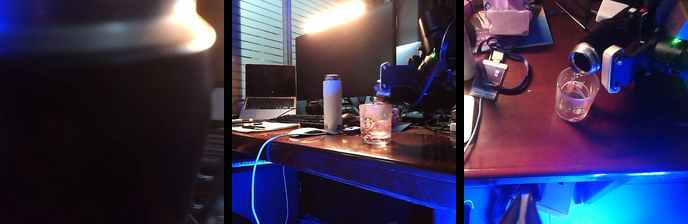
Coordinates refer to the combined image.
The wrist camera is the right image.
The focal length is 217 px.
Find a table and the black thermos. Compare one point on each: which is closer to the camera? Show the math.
Table: pixel (532, 137), depth ≈ 44.2 cm
Black thermos: pixel (592, 49), depth ≈ 34.3 cm
Compare the depths: 34.3 < 44.2
Closer: black thermos
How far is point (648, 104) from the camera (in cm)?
49.3
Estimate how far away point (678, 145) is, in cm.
44.7
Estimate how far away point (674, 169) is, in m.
0.426
